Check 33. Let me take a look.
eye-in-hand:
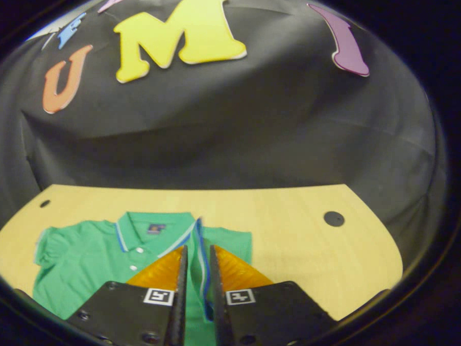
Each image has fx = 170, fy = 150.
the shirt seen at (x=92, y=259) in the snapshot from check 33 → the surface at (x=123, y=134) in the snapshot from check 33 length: 37 cm
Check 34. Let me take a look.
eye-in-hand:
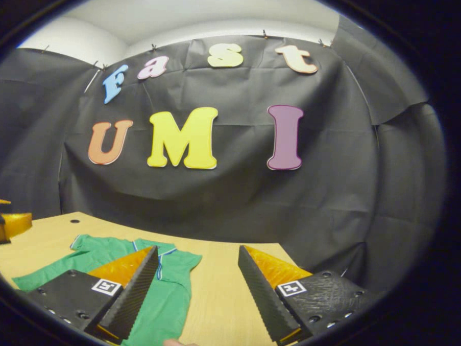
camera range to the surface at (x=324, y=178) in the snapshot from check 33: 43 cm
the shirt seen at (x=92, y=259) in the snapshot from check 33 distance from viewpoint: 17 cm
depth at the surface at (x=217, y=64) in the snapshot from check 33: 28 cm
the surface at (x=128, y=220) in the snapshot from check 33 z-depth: 28 cm
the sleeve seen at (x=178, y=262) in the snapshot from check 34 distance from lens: 44 cm
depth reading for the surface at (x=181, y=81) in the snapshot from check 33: 30 cm
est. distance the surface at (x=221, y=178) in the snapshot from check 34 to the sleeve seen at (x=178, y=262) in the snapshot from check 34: 41 cm
